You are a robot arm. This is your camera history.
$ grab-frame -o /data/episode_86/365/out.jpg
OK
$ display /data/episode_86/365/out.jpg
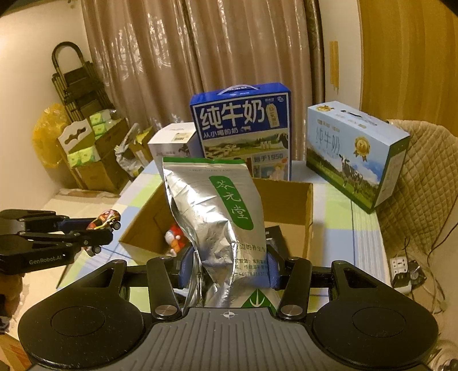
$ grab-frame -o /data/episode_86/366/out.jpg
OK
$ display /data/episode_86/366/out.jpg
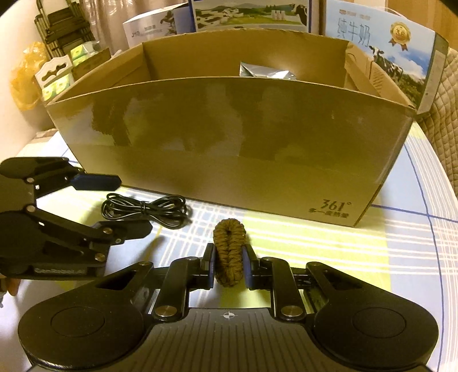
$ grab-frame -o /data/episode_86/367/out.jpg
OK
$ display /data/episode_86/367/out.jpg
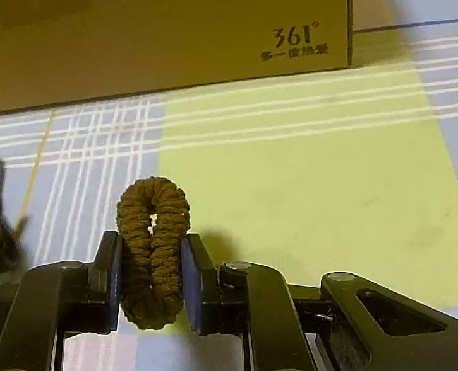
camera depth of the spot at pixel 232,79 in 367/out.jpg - 0.264 m.
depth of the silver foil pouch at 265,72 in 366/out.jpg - 0.209 m.
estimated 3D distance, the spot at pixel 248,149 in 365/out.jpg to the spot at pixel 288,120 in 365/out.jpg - 0.122 m.
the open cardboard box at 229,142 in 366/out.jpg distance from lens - 0.142 m.
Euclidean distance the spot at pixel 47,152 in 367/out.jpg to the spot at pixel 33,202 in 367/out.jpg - 0.035 m.
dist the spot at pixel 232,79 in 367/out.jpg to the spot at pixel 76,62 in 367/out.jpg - 0.089 m.
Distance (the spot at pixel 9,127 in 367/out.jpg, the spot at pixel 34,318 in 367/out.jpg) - 0.243 m.
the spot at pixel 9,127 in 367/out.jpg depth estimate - 0.282 m.
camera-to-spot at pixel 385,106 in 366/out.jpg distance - 0.085 m.
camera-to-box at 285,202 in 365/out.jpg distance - 0.451 m.
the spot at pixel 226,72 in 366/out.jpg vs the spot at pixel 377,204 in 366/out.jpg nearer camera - The spot at pixel 377,204 in 366/out.jpg.
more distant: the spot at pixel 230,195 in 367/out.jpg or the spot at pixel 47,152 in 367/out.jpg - The spot at pixel 47,152 in 367/out.jpg.
